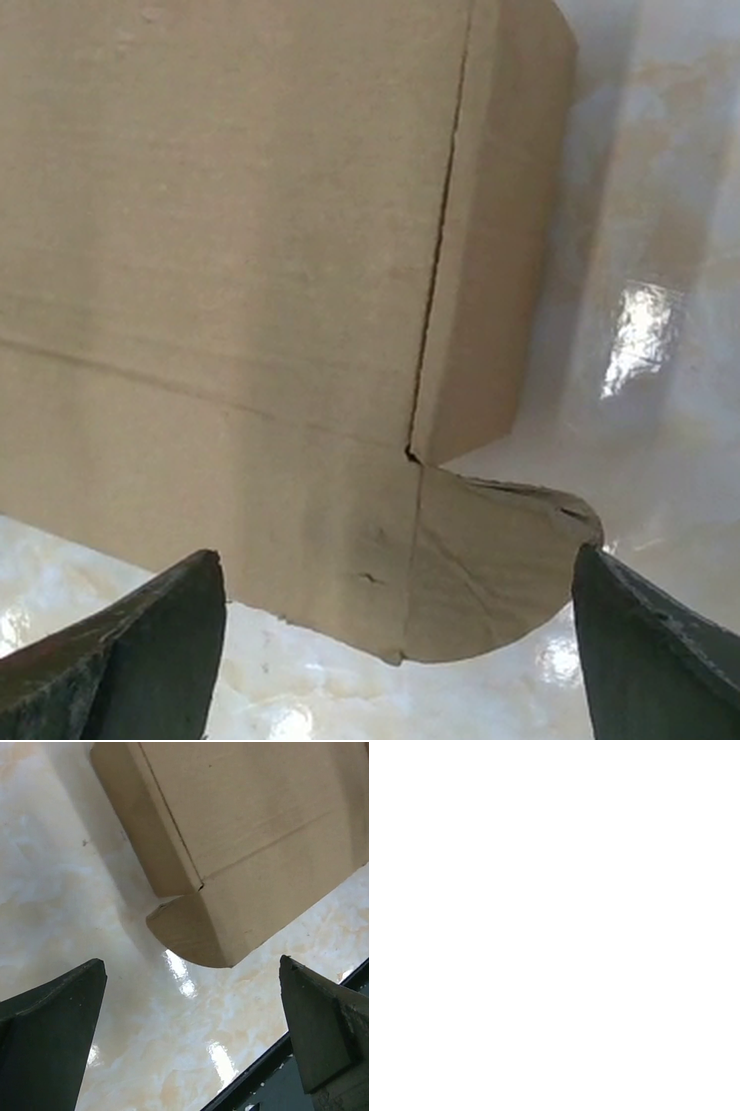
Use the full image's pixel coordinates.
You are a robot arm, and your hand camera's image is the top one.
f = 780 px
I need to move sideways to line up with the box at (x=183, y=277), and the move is 1.9 inches to the left.
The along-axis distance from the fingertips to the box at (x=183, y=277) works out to 2.3 inches.
